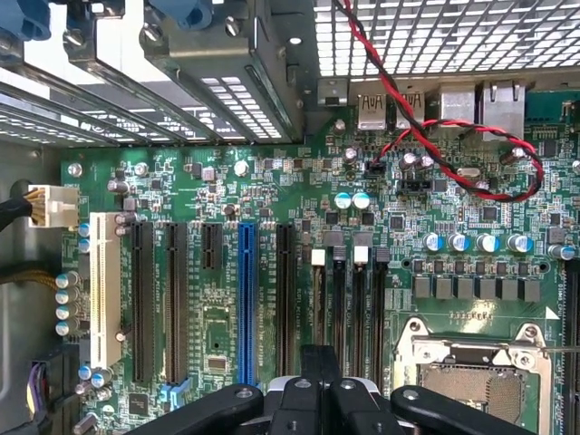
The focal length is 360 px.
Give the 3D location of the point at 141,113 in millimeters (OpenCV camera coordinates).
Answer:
(-59, -43, 143)

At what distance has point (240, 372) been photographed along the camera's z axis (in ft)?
0.627

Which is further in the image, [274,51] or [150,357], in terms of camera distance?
[150,357]

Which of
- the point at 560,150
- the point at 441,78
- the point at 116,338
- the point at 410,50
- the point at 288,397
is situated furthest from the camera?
the point at 116,338

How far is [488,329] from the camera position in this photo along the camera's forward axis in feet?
0.596

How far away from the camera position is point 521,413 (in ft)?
0.586

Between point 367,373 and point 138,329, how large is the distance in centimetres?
12.8

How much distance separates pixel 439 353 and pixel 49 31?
0.661ft

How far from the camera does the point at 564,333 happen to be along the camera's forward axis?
17.7cm

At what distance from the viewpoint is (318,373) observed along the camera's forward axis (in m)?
0.119

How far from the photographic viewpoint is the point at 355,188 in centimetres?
18.9

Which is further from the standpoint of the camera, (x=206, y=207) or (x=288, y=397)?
(x=206, y=207)

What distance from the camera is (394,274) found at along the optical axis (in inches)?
7.37

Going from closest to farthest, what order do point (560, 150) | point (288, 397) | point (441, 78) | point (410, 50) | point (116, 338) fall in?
1. point (288, 397)
2. point (410, 50)
3. point (441, 78)
4. point (560, 150)
5. point (116, 338)

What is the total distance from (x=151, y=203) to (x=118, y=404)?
12.1 centimetres

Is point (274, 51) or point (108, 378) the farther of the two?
point (108, 378)

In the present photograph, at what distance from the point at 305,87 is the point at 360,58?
0.112 ft

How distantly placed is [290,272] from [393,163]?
3.08 inches

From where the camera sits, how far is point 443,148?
0.598 ft

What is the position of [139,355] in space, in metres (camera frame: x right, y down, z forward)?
(-0.084, 0.075, 0.198)

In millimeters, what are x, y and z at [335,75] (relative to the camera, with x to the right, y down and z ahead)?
(20, -63, 152)

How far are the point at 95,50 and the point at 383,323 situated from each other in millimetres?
168

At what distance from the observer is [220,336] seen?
201 mm
